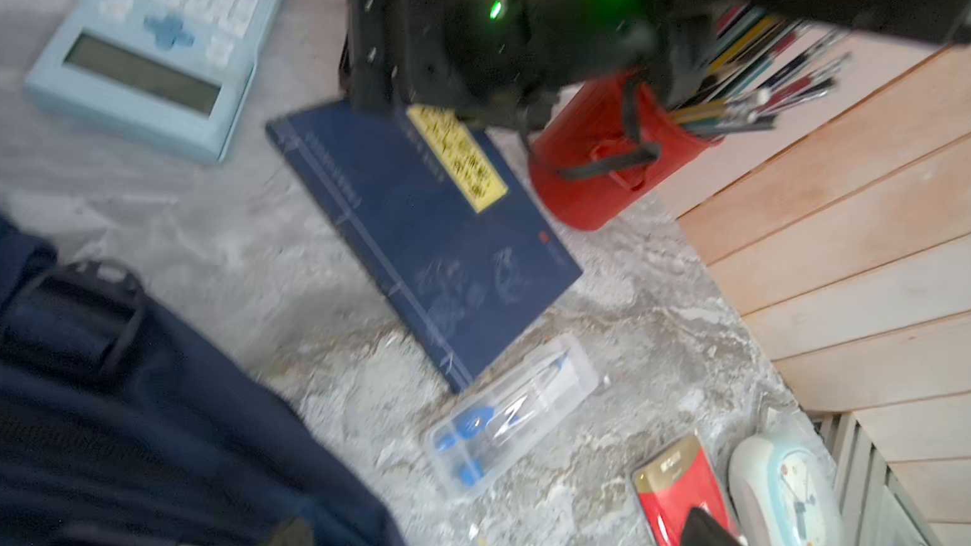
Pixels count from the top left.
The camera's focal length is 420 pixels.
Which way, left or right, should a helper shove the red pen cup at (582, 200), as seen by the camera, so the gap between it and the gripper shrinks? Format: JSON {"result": "left"}
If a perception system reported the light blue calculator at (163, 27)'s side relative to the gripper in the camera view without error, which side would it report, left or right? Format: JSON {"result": "left"}
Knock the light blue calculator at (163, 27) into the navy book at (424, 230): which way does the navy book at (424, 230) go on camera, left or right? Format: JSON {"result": "right"}
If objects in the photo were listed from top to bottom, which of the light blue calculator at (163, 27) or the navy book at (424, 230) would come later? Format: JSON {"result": "the navy book"}
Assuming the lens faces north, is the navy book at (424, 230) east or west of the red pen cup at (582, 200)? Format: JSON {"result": "west"}
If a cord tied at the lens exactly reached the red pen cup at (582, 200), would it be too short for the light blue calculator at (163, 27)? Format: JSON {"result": "no"}
